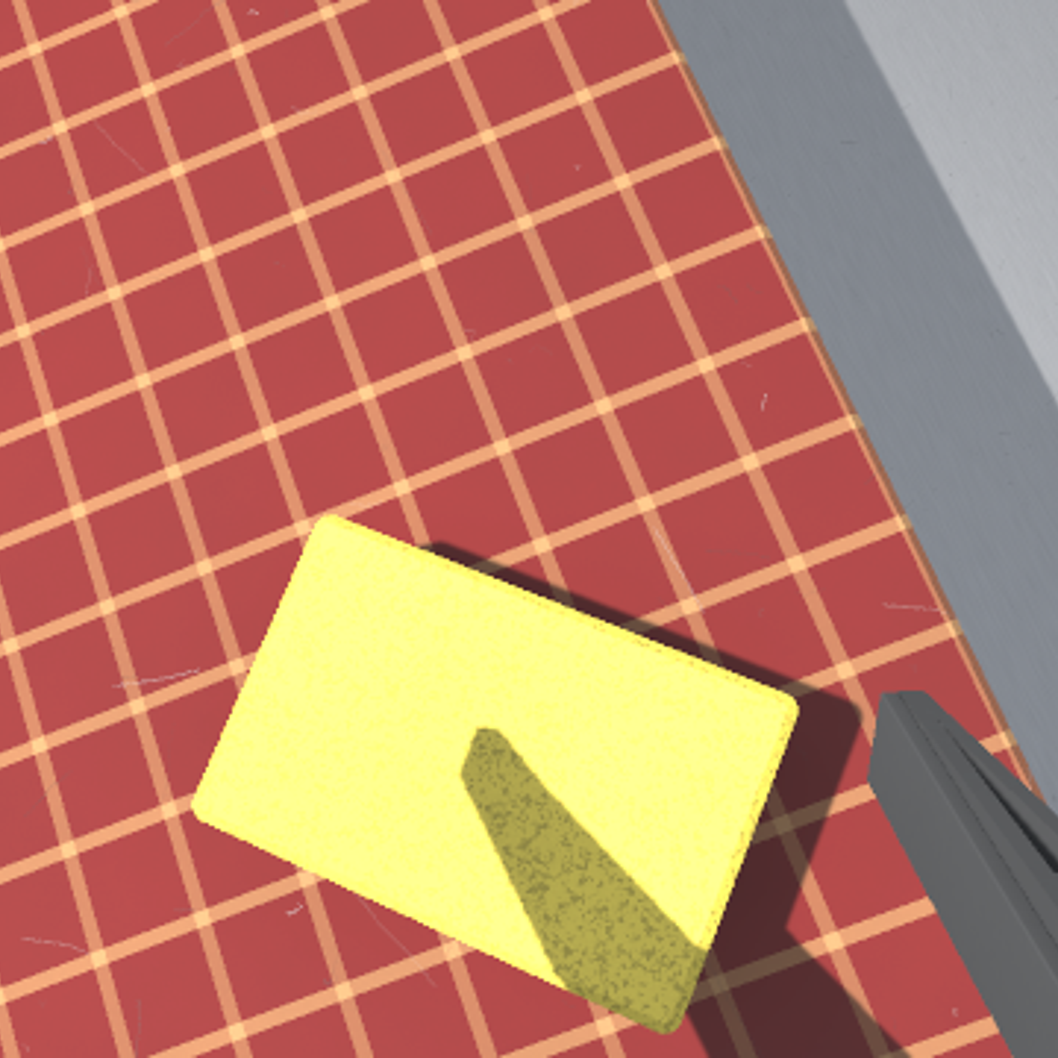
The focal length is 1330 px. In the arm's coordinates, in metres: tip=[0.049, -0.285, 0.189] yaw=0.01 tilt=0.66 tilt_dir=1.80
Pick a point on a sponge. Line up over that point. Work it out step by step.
Sponge: pixel (501, 768)
Where the gripper would land if lowered straight down: (478, 783)
Error right in the image ≈ 0.004 m
Error up in the image ≈ 0.002 m
Image right, in the arm's axes = (cos(yaw), sin(yaw)) = (cos(0.01), sin(0.01)) = (1.000, 0.010)
Image up, in the arm's axes = (-sin(yaw), cos(yaw)) = (-0.010, 1.000)
Move = error right · image right + error up · image up = 0.004 · (1.000, 0.010) + 0.002 · (-0.010, 1.000) = (0.004, 0.002) m
Goal = tip + move = (0.049, -0.285) + (0.004, 0.002) = (0.053, -0.283) m
Distance to move = √(0.004² + 0.002²) = 0.004 m
Already lined up (within 0.02 m)? 0.004 < 0.02, so yes
